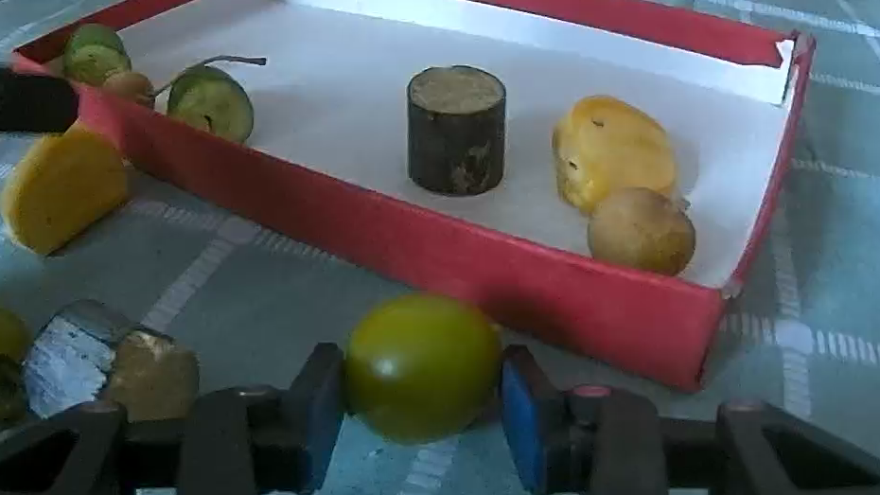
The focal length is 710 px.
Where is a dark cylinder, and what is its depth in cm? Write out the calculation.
Location: (455, 106)
Endpoints: (456, 65), (456, 195)
Size in pixels = 195 − 65 = 130 px
Actual size ≈ 4.6 cm
Distance = focal length × actual size / size in pixels = 710 × 4.6 / 130 = 25.1 cm
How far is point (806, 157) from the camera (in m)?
0.271
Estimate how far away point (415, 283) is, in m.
0.203
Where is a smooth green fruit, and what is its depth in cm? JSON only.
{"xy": [424, 358], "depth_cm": 13.3}
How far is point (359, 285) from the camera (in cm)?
21.0
